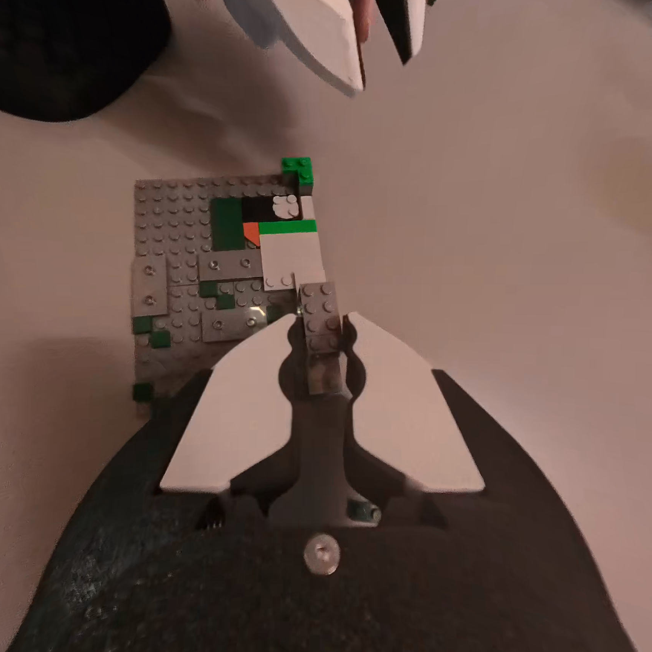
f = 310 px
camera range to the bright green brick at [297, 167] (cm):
18.1
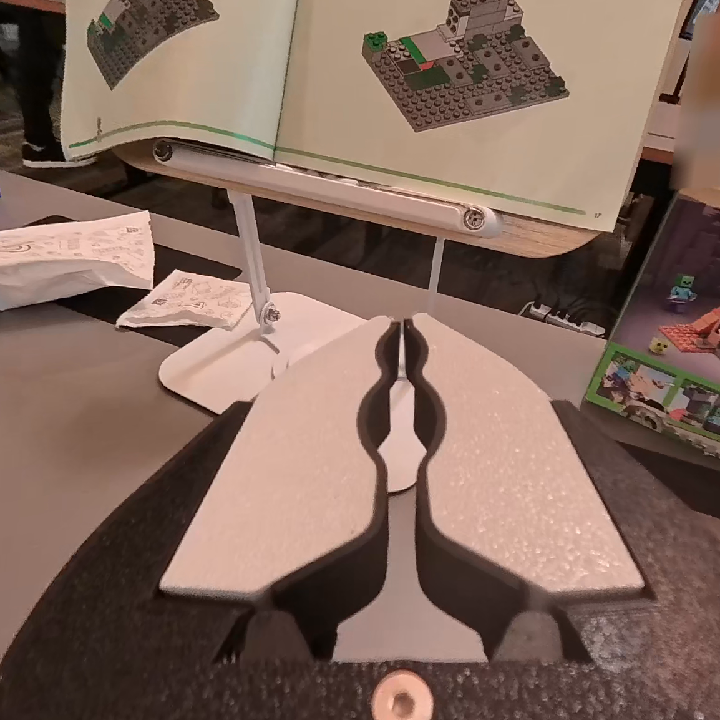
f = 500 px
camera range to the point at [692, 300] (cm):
33.2
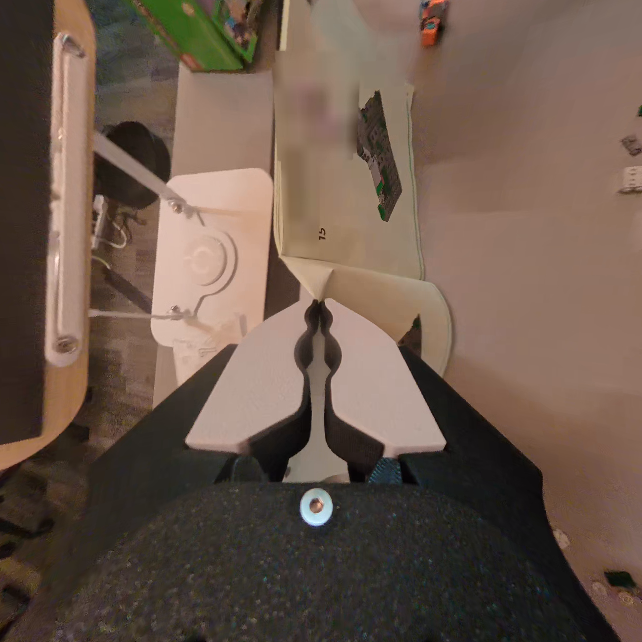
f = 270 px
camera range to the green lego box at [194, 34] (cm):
29.6
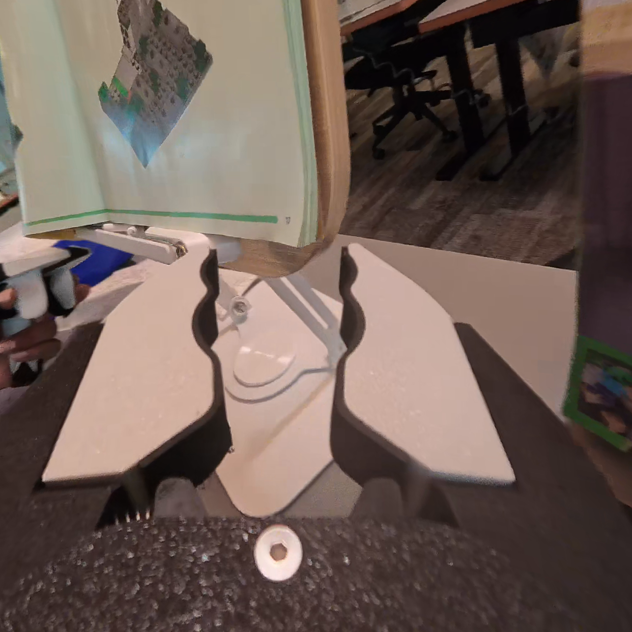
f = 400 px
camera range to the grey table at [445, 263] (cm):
35.9
